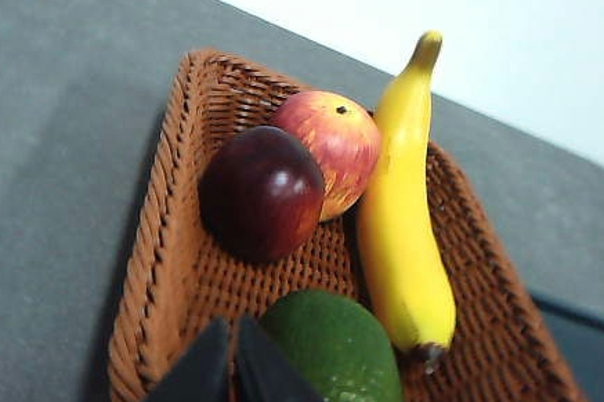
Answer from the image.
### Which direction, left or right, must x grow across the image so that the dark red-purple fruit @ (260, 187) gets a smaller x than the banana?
Right

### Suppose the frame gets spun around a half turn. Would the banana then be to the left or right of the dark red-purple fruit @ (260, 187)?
Left

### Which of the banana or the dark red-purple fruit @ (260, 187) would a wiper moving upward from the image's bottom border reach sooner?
The banana

